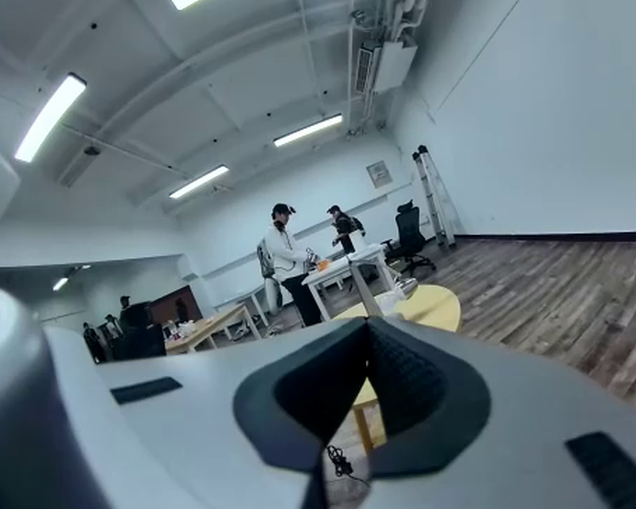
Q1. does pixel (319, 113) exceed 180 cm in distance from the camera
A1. Yep.

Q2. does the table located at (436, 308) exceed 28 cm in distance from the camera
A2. Yep.

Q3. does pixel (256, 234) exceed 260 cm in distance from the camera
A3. Yep.

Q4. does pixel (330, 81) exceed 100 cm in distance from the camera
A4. Yep.

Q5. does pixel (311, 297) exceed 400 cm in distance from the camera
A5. Nope.

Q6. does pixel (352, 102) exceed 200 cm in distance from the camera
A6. Yep.

